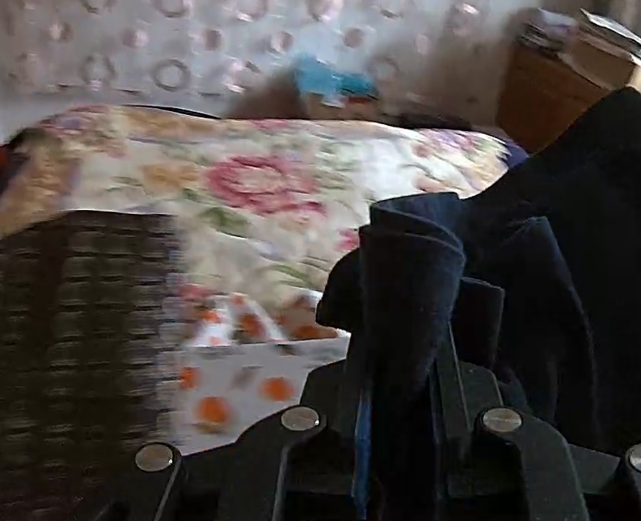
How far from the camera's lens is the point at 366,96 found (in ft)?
5.98

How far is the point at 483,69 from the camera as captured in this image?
2.01 metres

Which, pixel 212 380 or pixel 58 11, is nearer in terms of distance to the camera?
pixel 212 380

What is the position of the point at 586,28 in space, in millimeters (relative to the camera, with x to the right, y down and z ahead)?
(1037, -924, 1520)

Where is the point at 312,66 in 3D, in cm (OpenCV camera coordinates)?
(-5.1, -79.0, 185.3)

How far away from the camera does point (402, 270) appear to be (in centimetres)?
9.6

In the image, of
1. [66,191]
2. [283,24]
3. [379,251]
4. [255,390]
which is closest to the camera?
[379,251]

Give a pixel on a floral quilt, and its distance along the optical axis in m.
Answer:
[260, 188], 1.036 m

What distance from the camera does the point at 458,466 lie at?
0.231ft

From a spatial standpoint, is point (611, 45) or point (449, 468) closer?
point (449, 468)

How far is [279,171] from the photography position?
1.11 meters

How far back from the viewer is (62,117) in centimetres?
116.1

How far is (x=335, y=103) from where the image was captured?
5.794 ft

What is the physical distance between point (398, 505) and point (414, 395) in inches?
1.03

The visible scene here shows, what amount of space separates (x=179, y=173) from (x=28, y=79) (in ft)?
4.08

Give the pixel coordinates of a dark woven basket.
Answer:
(44,312)

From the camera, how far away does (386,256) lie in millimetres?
98

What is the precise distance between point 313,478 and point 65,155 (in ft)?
3.76

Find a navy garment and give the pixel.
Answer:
[631,265]

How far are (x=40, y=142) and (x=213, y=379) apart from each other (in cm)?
103.4
